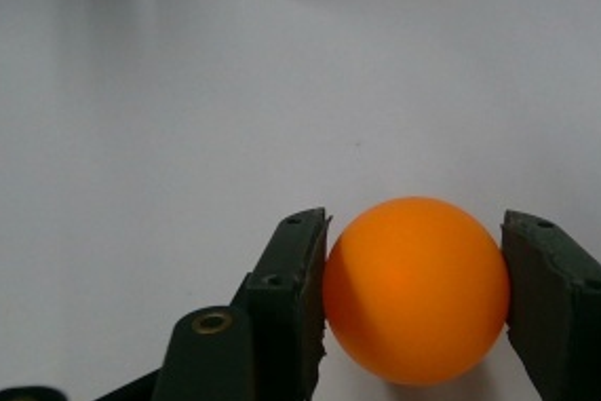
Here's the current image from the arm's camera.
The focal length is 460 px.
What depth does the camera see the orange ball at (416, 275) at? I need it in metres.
0.071
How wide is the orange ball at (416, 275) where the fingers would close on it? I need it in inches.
1.3
